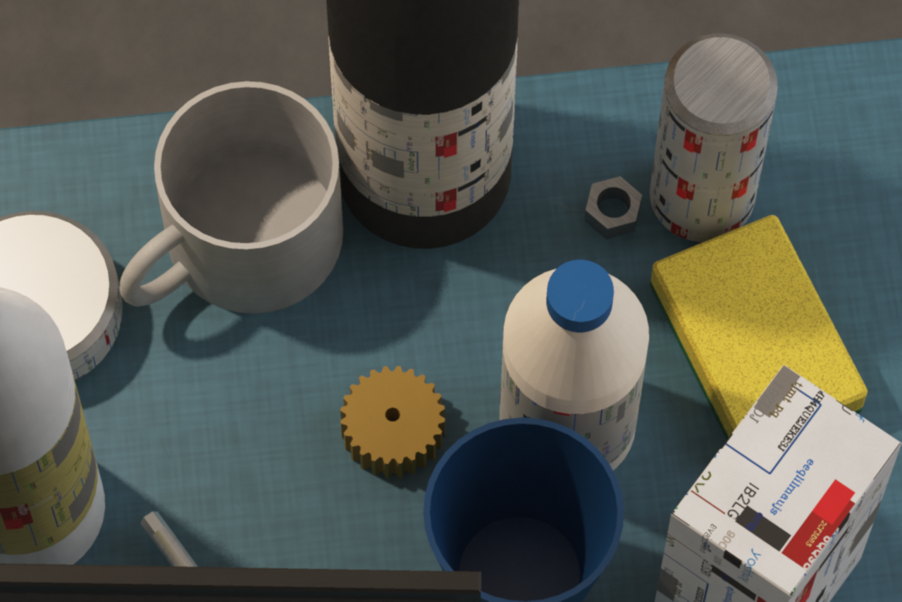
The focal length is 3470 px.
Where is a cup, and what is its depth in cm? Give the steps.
Location: (525, 511)
Edges: (423, 509), (623, 509)
Span in the image = 623 − 423 = 200 px
True span ≈ 9.1 cm
Distance from the camera = focal length × true span / span in the image = 3470 × 9.1 / 200 = 157.9 cm
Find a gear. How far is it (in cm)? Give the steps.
Location: (392, 421)
Edges: (340, 422), (444, 422)
Span in the image = 444 − 340 = 104 px
True span ≈ 5.0 cm
Distance from the camera = focal length × true span / span in the image = 3470 × 5.0 / 104 = 166.8 cm
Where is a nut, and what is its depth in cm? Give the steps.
Location: (616, 192)
Edges: (605, 238), (620, 176)
Span in the image = √((620 − 605)² + (238 − 176)²) = 64 px
True span ≈ 3.2 cm
Distance from the camera = focal length × true span / span in the image = 3470 × 3.2 / 64 = 173.5 cm
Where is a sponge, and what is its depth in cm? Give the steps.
Location: (751, 320)
Edges: (692, 370), (822, 304)
Span in the image = √((822 − 692)² + (370 − 304)²) = 146 px
True span ≈ 7.2 cm
Distance from the camera = focal length × true span / span in the image = 3470 × 7.2 / 146 = 171.1 cm
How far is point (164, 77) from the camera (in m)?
2.53
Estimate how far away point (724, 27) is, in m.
2.55
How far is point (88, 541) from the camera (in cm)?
166.9
